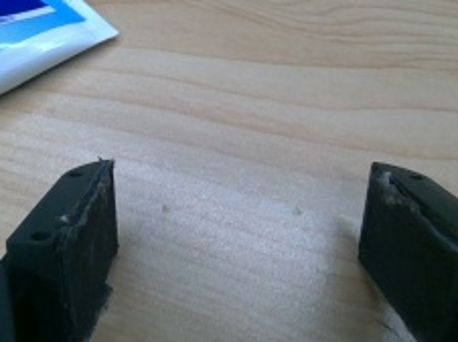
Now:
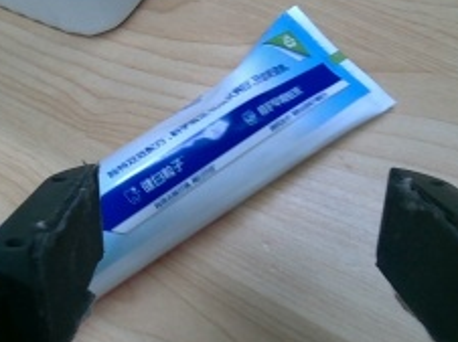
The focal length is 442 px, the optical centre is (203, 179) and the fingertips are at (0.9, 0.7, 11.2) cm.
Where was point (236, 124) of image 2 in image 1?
out of view
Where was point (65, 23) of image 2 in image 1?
out of view
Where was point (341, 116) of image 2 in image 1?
[30, 44]
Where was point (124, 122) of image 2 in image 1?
out of view
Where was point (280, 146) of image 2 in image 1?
out of view
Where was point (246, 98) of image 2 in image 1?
out of view
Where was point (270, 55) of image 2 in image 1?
out of view
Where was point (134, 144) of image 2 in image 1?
out of view
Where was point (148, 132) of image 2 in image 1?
out of view
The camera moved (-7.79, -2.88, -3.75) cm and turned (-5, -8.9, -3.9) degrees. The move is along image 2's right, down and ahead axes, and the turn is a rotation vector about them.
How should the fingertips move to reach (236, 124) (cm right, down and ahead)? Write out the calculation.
In image 1: out of view, so can't triangulate
Estimated depth ≈ 15.2 cm
Right of the camera = (x - centre x) × depth / focal length = (236 - 203) × 15.2 / 442 = 1.1 cm
Down from the camera = (y - centre y) × depth / focal length = (124 - 179) × 15.2 / 442 = -1.9 cm
From the fingertips = (right, down, depth) - fingertips = (1.1, -1.9, 15.2) - (0.9, 0.7, 11.2) = (0.2, -2.6, 4.0) cm
Between the fingers? no
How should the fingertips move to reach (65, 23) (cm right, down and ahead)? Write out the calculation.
In image 1: out of view, so can't triangulate
Estimated depth ≈ 20.2 cm
Right of the camera = (x - centre x) × depth / focal length = (65 - 203) × 20.2 / 442 = -6.3 cm
Down from the camera = (y - centre y) × depth / focal length = (23 - 179) × 20.2 / 442 = -7.1 cm
From the fingertips = (right, down, depth) - fingertips = (-6.3, -7.1, 20.2) - (0.9, 0.7, 11.2) = (-7.2, -7.8, 9.0) cm
Between the fingers? no
